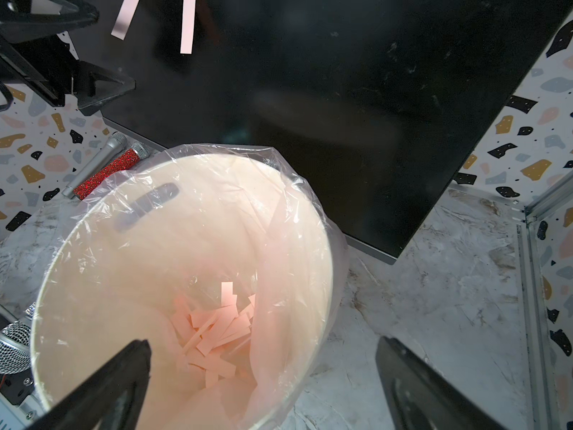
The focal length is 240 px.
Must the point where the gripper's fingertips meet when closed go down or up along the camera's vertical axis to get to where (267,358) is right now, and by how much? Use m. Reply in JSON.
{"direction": "down", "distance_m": 0.059}

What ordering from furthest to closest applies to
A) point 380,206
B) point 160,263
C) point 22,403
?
point 22,403 → point 160,263 → point 380,206

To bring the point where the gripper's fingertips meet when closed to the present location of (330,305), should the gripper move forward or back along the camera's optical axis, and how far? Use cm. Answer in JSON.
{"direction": "forward", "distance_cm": 10.1}

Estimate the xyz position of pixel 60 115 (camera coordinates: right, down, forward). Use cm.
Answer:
(-64.3, -26.4, 62.3)

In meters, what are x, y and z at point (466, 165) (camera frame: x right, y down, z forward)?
(0.447, -0.115, 0.643)

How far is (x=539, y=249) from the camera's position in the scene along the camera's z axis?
0.596 m

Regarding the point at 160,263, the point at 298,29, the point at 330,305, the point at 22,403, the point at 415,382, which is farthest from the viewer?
the point at 22,403

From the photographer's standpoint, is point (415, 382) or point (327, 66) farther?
point (327, 66)

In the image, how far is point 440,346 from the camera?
17.91 inches

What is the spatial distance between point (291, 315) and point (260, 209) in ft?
0.519

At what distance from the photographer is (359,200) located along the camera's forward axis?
11.67 inches

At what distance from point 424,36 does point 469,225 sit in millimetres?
538

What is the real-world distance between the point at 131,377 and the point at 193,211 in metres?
0.261

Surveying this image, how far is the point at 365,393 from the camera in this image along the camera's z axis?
0.411 metres

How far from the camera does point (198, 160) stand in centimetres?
28.5

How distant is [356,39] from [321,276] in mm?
188

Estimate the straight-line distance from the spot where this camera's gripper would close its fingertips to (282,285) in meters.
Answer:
0.139

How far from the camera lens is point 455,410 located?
65mm

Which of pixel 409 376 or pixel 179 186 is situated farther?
pixel 179 186

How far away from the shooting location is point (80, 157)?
0.700 metres

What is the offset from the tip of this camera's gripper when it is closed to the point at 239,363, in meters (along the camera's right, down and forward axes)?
(-0.065, 0.160, 0.266)

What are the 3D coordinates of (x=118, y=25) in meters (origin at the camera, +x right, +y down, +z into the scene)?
(-0.206, -0.216, 0.273)

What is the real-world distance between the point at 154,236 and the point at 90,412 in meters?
0.272

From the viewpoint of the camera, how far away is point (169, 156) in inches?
10.88

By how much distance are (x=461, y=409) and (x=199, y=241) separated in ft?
1.088

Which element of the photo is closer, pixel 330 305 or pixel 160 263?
pixel 330 305

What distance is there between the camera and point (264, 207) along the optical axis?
0.324 metres
